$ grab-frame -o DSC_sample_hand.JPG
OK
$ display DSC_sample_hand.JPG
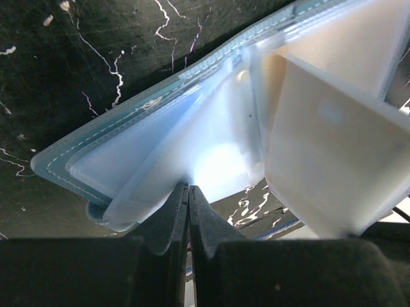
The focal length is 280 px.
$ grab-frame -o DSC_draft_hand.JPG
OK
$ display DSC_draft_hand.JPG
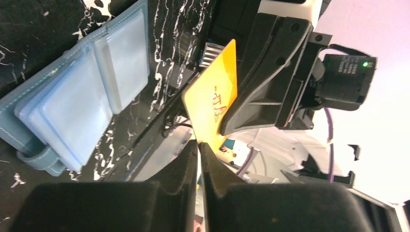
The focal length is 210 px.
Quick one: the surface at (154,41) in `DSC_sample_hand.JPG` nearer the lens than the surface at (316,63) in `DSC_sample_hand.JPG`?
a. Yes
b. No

a

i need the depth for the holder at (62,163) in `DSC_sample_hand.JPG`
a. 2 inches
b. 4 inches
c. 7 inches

b

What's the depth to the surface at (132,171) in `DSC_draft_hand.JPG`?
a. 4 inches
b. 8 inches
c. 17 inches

c

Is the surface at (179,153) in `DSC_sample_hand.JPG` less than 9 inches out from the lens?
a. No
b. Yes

b

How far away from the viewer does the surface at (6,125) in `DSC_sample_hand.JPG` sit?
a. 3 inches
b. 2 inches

a

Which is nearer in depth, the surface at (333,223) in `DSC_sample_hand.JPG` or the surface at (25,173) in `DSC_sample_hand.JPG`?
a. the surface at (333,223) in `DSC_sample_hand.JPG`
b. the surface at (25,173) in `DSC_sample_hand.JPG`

b

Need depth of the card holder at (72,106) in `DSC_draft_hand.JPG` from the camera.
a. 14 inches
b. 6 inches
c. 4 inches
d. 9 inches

b

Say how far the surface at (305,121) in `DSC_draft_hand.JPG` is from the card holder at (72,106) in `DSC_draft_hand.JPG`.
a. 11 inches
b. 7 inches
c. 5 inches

a

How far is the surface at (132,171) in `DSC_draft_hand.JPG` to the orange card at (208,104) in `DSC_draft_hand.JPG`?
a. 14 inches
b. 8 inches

a

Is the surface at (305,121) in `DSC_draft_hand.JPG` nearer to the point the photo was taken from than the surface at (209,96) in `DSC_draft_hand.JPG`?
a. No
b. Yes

a

